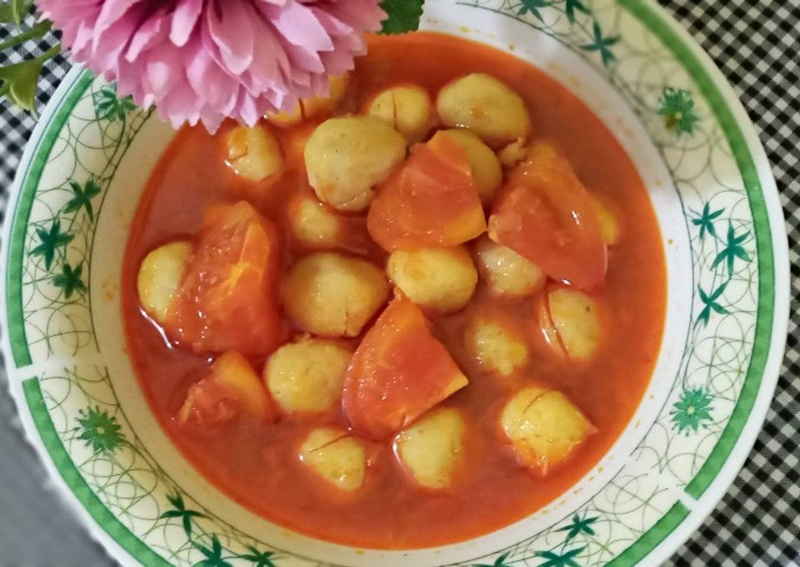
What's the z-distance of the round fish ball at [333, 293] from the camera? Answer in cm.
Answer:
34.8
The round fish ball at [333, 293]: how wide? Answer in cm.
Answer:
3.0
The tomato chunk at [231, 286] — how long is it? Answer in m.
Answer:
0.042
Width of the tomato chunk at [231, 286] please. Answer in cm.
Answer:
2.7
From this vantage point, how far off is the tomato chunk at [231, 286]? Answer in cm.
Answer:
34.4
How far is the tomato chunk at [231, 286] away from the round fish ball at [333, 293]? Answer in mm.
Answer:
28
